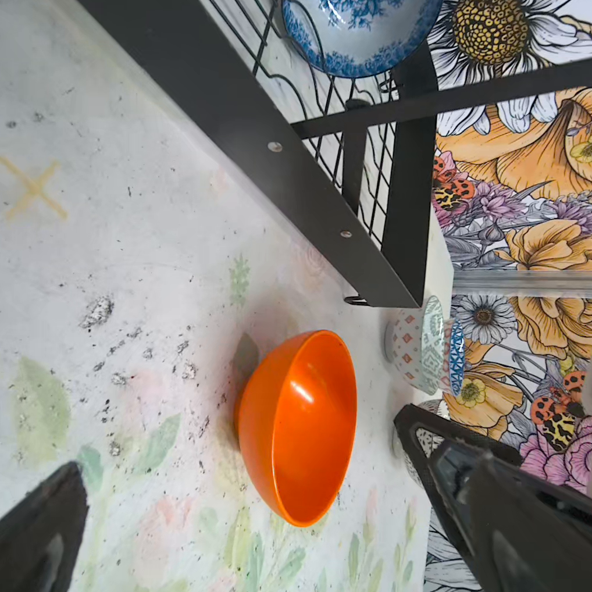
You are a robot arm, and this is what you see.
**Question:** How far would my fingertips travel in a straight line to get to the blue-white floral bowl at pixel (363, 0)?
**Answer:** Around 35.8 centimetres

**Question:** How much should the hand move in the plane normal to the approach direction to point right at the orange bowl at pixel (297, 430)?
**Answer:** 1.2 centimetres right, then 14.3 centimetres down

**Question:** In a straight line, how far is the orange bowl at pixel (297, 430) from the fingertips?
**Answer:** Around 20.2 centimetres

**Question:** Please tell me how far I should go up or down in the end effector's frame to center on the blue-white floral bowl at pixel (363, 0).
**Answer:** 12.6 centimetres up

